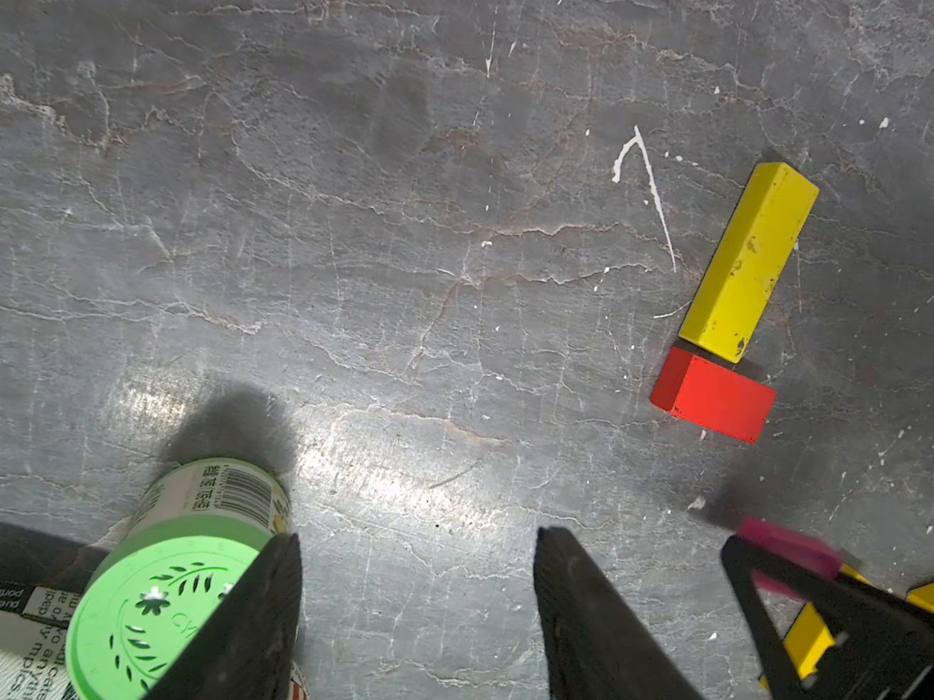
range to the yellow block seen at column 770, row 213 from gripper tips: 0.23 meters
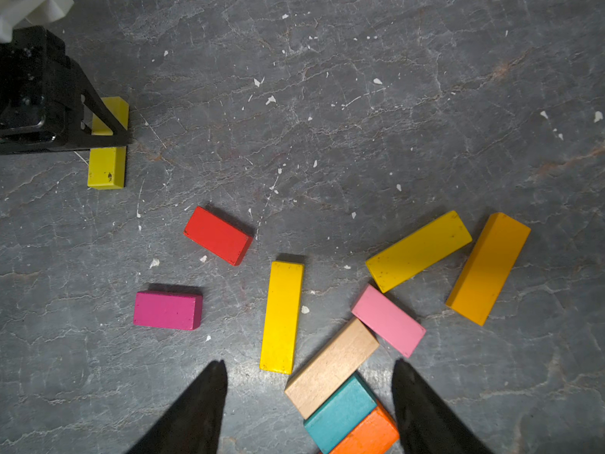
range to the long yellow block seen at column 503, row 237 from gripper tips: 0.22 meters
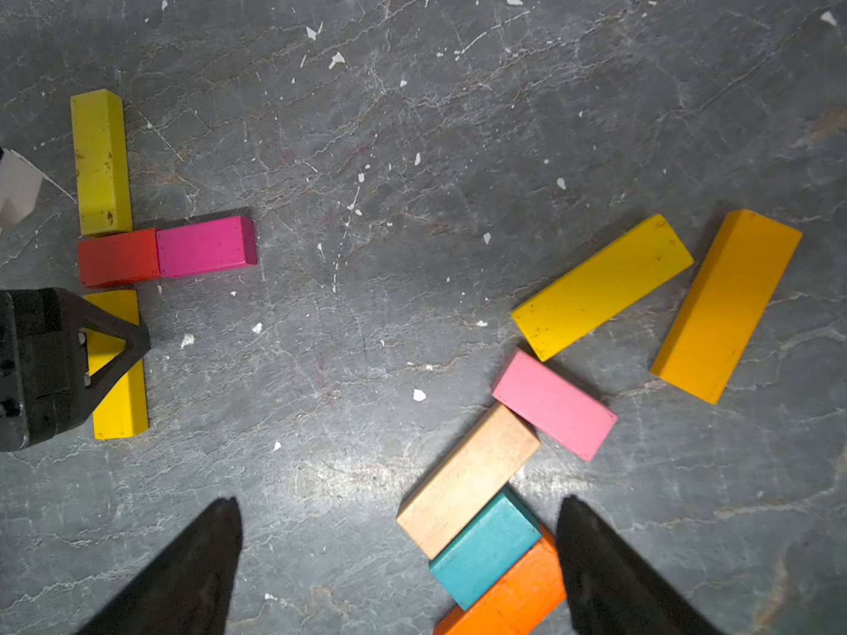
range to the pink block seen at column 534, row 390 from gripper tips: 0.14 meters
